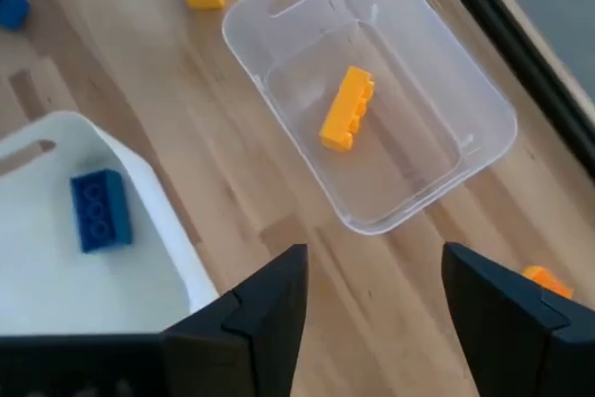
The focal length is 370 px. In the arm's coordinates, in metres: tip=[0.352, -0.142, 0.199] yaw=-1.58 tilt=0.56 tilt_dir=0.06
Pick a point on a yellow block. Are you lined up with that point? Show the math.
Yellow block: pixel (345, 108)
Spot straight below the gripper: (364, 264)
Offset right in the image: about -0.015 m
Offset up in the image: about 0.126 m
Image right, in the arm's axes = (cos(yaw), sin(yaw)) = (cos(-1.58), sin(-1.58)) = (-0.009, -1.000)
Image up, in the arm's axes = (-sin(yaw), cos(yaw)) = (1.000, -0.009)
Move = offset right * image right + offset up * image up = -0.015 * (-0.009, -1.000) + 0.126 * (1.000, -0.009) = (0.126, 0.014) m
New position = tip + move = (0.352, -0.142) + (0.126, 0.014) = (0.478, -0.128) m
Distance to move = sqrt(0.126^2 + 0.014^2) = 0.127 m
Lined up (within 0.02 m)? 0.127 >= 0.02, so no
